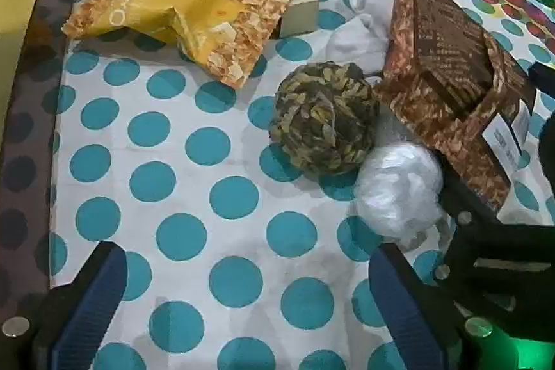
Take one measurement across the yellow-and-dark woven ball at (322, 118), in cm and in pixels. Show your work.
True span ≈ 4.9 cm
Opposite edges: (273, 110), (376, 128)
Span in pixels = sqrt((376 - 273)^2 + (128 - 110)^2) = 105 px
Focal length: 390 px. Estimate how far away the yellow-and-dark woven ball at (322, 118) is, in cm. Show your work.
Depth = focal length * true span / span in pixels = 390 * 4.9 / 105 = 18.2 cm
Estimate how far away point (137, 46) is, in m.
0.257
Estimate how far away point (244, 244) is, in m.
0.182
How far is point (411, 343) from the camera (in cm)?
7.9
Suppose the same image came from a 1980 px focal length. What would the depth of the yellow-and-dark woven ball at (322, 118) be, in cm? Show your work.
Depth = focal length * true span / span in pixels = 1980 * 4.9 / 105 = 92.4 cm
